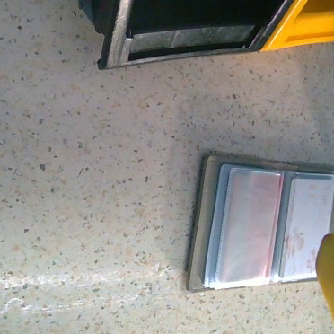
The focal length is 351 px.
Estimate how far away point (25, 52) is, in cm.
21.0
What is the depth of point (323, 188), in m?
0.309
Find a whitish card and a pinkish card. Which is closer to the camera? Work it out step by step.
Whitish card: pixel (306, 223), depth: about 30.2 cm
Pinkish card: pixel (245, 227), depth: about 27.2 cm
Comparison: 27.2 < 30.2
Closer to the camera: pinkish card
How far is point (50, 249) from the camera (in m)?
0.222
